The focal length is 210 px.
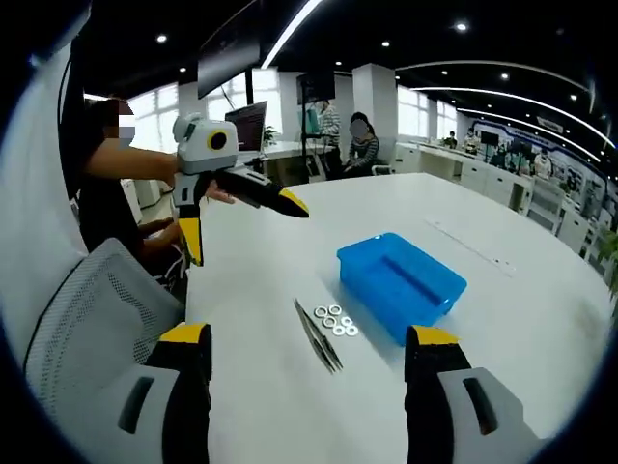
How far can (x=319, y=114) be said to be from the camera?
67.47 inches

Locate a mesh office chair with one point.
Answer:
[86,318]

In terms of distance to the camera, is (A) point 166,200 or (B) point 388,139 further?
(A) point 166,200

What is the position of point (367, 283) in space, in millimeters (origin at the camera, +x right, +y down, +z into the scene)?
(73, 61, 248)

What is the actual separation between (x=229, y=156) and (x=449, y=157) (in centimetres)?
313.9

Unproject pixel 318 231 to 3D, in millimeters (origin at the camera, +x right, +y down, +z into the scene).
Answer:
(18, -10, 464)

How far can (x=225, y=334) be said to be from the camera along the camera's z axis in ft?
0.748

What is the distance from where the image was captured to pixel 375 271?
329 mm

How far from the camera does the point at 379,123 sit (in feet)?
11.865

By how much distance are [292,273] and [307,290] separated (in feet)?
0.163

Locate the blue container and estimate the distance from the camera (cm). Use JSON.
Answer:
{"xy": [398, 279], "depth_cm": 30.6}

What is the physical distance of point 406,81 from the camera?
3694mm

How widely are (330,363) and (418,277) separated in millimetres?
197

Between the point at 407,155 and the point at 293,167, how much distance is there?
1.850 meters

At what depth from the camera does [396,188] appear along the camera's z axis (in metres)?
0.755

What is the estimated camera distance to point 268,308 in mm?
271

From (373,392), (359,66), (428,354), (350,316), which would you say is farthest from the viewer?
(359,66)

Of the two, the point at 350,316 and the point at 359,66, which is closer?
the point at 350,316

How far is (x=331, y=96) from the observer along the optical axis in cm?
152.0
